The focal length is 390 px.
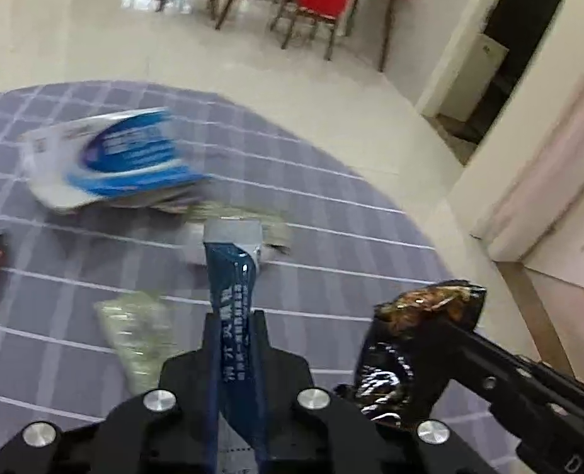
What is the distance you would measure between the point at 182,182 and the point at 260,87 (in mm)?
2064

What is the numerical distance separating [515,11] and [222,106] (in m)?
2.943

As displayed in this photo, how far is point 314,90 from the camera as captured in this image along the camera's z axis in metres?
2.392

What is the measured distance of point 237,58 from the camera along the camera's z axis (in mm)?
2353

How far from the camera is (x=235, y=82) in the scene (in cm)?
209.5

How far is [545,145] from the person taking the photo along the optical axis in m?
1.439

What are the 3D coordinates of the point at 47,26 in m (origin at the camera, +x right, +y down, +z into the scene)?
(-1.606, -1.463, 1.959)

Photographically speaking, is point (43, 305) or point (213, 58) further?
point (213, 58)

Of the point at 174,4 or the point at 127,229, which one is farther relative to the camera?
the point at 174,4

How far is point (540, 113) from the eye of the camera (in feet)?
4.760

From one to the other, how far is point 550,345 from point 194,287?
1999 millimetres

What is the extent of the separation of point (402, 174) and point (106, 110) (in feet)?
6.276

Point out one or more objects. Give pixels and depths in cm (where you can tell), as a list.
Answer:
- blue sachet (235, 341)
- white packet (114, 164): 24.1 cm

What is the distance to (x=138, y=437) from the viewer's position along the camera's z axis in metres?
0.062

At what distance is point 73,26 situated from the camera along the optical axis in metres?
2.046

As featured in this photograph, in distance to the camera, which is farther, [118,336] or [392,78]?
[392,78]

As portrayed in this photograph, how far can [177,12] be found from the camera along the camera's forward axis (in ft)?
8.888

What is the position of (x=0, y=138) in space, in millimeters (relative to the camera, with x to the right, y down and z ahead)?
(-230, -80, 238)
